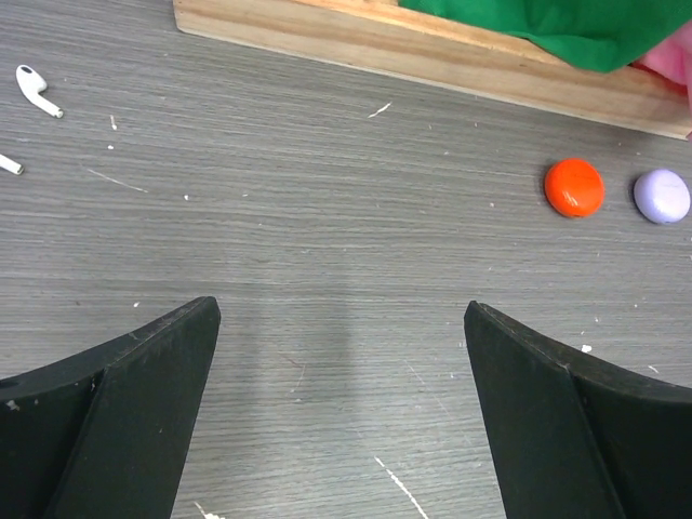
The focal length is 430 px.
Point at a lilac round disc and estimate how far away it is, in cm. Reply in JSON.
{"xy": [662, 194], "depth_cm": 35.7}
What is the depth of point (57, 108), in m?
0.257
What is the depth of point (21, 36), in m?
0.265
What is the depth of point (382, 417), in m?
0.264
